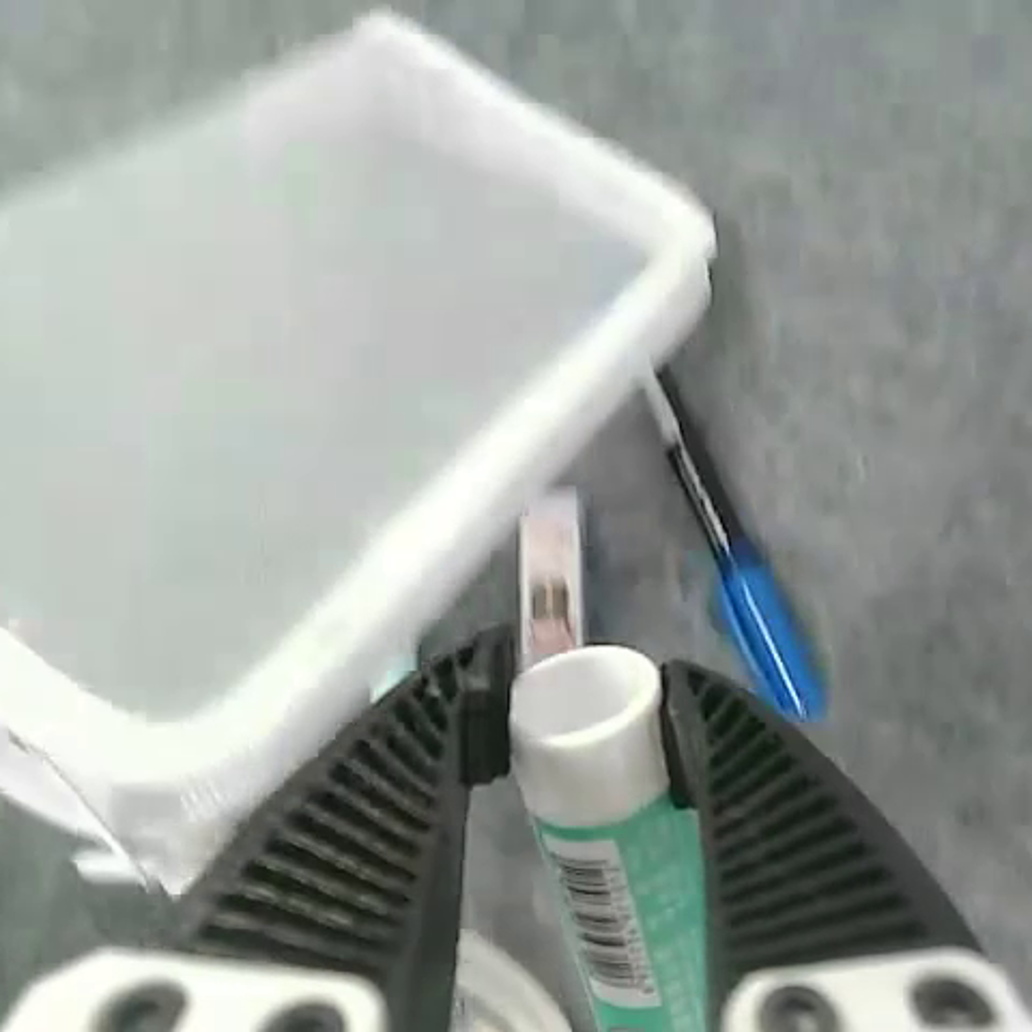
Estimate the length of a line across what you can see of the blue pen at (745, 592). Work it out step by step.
Actual span ≈ 10.2 cm
Edges: (645, 391), (808, 718)
Apparent span = √((808 - 645)² + (718 - 391)²) = 365 px
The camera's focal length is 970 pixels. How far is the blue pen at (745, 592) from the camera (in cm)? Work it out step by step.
Depth = focal length × actual span / apparent span = 970 × 10.2 / 365 = 27.1 cm
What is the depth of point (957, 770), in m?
0.255
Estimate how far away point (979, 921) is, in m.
0.246
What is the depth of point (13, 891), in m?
0.246
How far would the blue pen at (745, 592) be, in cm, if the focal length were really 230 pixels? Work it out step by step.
Depth = focal length × actual span / apparent span = 230 × 10.2 / 365 = 6.4 cm
